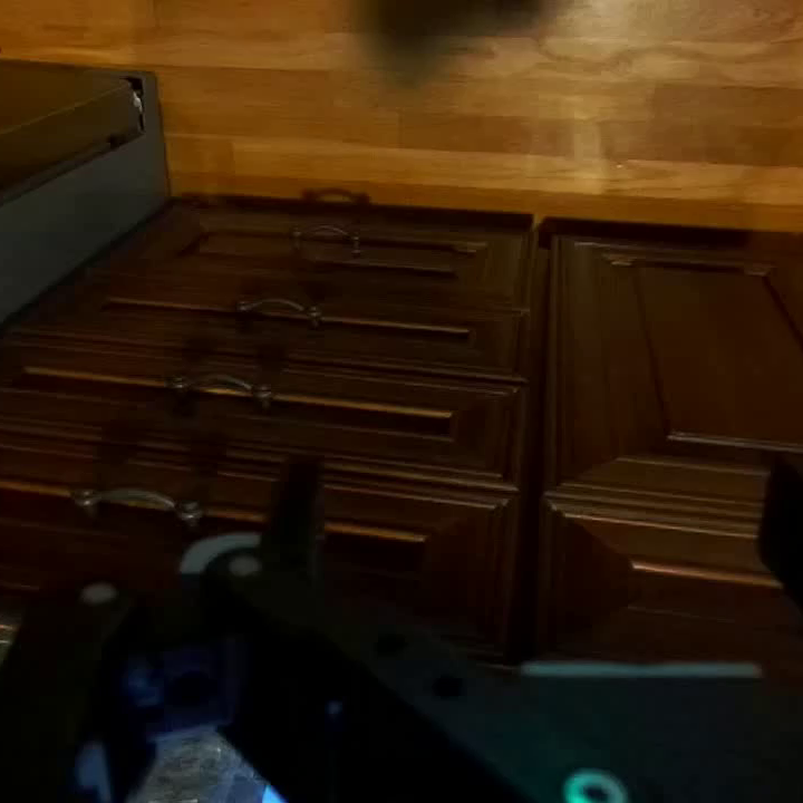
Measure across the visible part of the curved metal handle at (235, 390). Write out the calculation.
Actual size ≈ 9.9 cm
Edges: (166, 379), (273, 396)
Apparent size = √((273 − 166)² + (396 − 379)²) = 108 px
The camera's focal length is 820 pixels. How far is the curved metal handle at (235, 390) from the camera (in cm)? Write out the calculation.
Depth = focal length × actual size / apparent size = 820 × 9.9 / 108 = 75.2 cm
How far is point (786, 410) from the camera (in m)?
0.712
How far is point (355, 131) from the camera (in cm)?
120.3
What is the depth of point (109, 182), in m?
1.055
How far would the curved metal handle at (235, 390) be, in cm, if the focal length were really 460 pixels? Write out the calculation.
Depth = focal length × actual size / apparent size = 460 × 9.9 / 108 = 42.2 cm
